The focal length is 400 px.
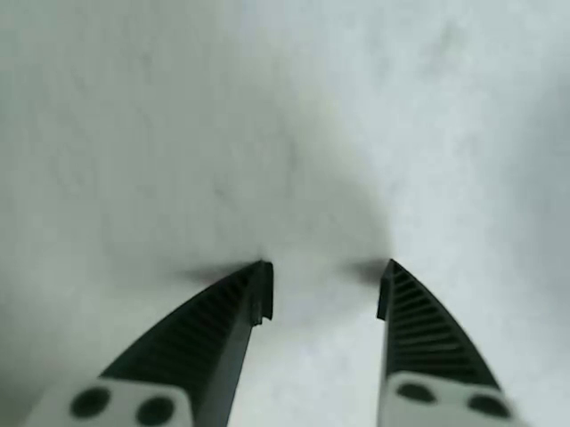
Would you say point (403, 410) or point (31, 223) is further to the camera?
point (31, 223)

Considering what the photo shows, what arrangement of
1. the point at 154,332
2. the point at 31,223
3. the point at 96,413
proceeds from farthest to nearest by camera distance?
the point at 31,223
the point at 154,332
the point at 96,413

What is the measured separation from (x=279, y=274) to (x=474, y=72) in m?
0.09

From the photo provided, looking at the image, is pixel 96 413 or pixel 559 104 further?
pixel 559 104

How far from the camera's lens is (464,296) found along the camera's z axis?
0.14 m

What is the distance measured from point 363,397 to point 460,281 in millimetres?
53

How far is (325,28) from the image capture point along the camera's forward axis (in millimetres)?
113

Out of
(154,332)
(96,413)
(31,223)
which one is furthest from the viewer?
(31,223)

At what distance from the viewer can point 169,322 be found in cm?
9.8

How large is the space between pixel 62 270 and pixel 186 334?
0.06 m

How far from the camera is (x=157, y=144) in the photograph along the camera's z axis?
0.391 ft

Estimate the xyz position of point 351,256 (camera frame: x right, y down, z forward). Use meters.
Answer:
(0.023, 0.016, 0.131)

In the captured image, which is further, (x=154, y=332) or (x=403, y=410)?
(x=154, y=332)

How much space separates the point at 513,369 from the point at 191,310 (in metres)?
0.12

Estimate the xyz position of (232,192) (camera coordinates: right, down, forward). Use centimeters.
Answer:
(-1.4, -0.5, 12.4)

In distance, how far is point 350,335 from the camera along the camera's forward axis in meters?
0.14

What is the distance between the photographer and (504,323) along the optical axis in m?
0.14

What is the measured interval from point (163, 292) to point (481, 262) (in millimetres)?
105

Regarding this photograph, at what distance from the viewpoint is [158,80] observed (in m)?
0.12

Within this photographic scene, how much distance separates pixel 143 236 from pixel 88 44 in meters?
0.06

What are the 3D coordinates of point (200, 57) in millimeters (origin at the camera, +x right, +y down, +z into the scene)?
(-22, -42, 113)

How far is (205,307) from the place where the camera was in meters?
0.10

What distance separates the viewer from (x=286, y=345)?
0.14 metres
